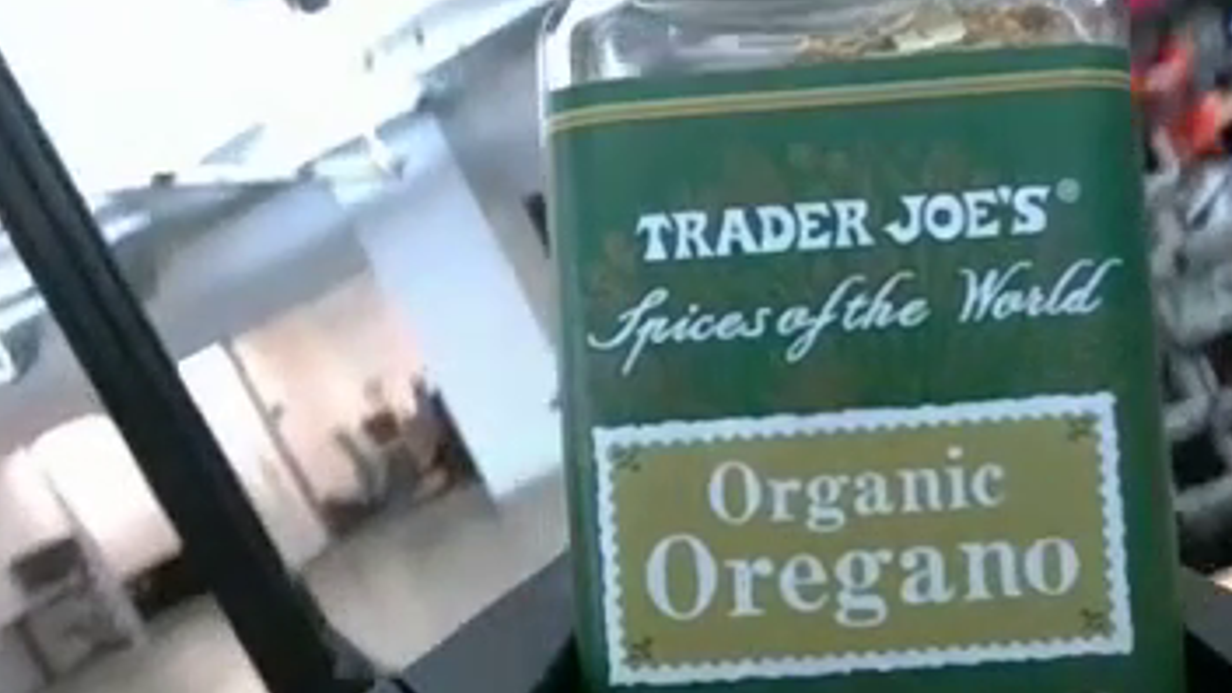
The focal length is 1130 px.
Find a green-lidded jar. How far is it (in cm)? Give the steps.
Pixel: (873, 509)
Edges: (564, 402), (1157, 364)
Size in the image = √((1157 - 564)² + (402 - 364)²) = 594 px
Actual size ≈ 3.9 cm
Depth = focal length × actual size / size in the image = 1130 × 3.9 / 594 = 7.4 cm
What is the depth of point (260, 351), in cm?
448.4
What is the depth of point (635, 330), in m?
0.074
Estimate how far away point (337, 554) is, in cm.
456.5
